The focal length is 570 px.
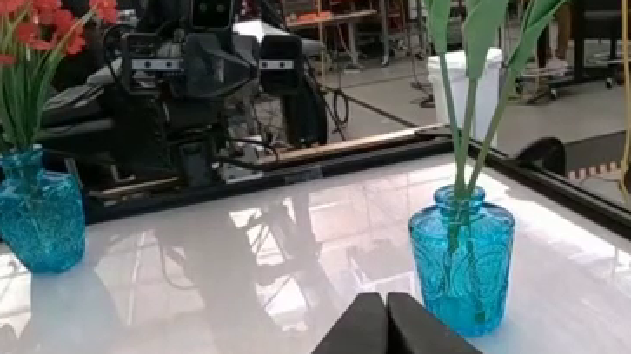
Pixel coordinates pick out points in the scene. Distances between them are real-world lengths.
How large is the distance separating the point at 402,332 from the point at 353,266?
16.97 inches

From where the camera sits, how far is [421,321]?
87 millimetres

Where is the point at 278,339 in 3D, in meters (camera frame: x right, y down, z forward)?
(-0.027, 0.121, 0.411)

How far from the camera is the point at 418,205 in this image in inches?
24.88

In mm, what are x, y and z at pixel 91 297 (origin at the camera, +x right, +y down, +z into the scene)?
(-211, 114, 525)

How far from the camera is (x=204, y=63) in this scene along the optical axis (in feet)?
1.832

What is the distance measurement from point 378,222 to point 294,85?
0.575 ft

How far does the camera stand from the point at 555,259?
0.467m

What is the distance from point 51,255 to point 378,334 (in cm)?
57.8

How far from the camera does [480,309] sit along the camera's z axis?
37.0 centimetres

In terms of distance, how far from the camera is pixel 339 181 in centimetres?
75.7

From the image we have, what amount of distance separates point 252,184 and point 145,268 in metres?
0.226

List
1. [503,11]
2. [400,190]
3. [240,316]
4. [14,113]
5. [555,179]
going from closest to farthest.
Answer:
[503,11]
[240,316]
[14,113]
[555,179]
[400,190]

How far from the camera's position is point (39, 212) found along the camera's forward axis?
0.568 meters

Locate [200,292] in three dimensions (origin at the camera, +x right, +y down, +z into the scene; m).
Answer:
(-0.103, 0.105, 0.504)

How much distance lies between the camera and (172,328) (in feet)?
1.467

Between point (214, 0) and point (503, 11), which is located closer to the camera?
point (503, 11)

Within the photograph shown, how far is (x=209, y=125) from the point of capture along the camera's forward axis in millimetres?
733

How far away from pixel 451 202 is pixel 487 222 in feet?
0.094

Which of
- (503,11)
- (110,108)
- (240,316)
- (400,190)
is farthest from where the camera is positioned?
(110,108)

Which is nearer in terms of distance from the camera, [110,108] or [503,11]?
[503,11]

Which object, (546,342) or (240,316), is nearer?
(546,342)

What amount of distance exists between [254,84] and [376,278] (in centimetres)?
23.3
